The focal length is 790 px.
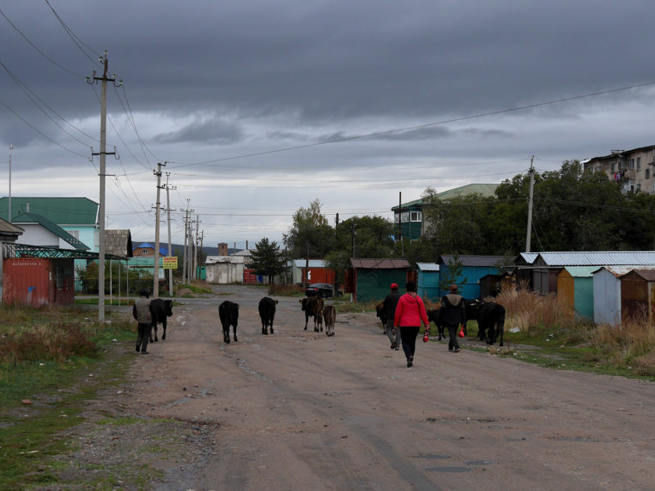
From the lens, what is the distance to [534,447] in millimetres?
8712

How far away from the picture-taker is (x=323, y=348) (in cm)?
2235

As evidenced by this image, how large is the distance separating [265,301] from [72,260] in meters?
24.0

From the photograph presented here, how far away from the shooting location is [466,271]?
2014 inches

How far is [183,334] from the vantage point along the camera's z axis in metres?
28.5

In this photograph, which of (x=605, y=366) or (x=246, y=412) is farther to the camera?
(x=605, y=366)

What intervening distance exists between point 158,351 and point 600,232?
53.0 metres

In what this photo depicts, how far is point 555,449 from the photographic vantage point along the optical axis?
337 inches

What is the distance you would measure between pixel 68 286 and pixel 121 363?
2991cm

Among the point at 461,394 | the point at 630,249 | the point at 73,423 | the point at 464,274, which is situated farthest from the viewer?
the point at 630,249

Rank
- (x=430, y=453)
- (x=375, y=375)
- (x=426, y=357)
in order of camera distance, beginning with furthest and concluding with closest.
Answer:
(x=426, y=357) > (x=375, y=375) > (x=430, y=453)

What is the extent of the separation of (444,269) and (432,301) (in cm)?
356

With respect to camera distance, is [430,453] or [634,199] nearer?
[430,453]

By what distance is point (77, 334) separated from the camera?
20.1 metres

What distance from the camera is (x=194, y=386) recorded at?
14334mm

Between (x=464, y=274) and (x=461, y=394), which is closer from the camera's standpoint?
(x=461, y=394)

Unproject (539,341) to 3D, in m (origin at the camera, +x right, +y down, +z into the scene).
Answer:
(6.87, 3.11, 25.72)

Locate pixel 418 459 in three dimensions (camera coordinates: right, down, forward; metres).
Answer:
(0.93, 2.19, 8.06)

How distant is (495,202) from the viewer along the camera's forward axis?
7462cm

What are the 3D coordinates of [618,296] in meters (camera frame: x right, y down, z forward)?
(9.77, 1.70, 26.71)

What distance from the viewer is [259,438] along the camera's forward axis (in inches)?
367

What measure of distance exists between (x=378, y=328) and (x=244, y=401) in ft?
73.4

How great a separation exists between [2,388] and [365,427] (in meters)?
6.27
